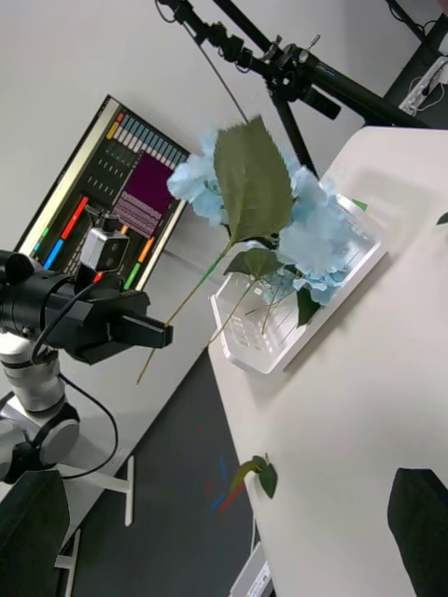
Q: How far does the surface at [38, 120] lie from the point of view of this shot?
A: 6.6 feet
Q: Can you see whether the surface at [102, 478] or the surface at [30, 274] is farther from the camera?
A: the surface at [102, 478]
Q: From where this photo was taken, how far away is the surface at [302, 30]?
A: 6.9 feet
Q: The surface at [90, 188] is how far from the camera?
A: 6.4 feet
